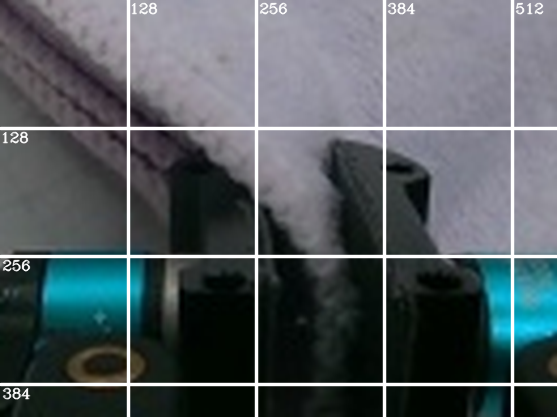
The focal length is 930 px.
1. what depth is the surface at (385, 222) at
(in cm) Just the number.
8.5
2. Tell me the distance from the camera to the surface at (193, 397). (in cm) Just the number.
7.7
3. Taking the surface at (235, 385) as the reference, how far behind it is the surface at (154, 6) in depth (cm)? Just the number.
3.7
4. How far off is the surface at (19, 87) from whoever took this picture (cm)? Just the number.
11.3
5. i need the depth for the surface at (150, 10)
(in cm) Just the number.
11.1
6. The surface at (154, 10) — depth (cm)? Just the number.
11.2
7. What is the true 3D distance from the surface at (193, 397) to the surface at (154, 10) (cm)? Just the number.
5.4
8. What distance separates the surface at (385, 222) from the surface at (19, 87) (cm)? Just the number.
5.3
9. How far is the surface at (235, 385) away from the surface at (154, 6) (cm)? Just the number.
5.6
